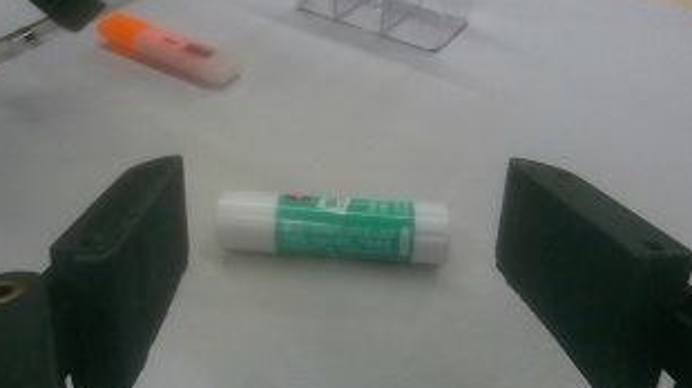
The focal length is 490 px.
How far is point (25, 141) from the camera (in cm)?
28.1
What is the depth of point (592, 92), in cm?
29.7
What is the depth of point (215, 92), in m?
0.31
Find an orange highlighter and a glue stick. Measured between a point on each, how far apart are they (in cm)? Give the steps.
Orange highlighter: at (161, 47), depth ≈ 32.9 cm
Glue stick: at (389, 230), depth ≈ 19.5 cm
Difference in the image plane ≈ 16.5 cm
Depth difference = 32.9 − 19.5 = 13.4 cm
Distance = √(difference in the image plane² + depth difference²) = √(16.5² + 13.4²) = 21.3 cm
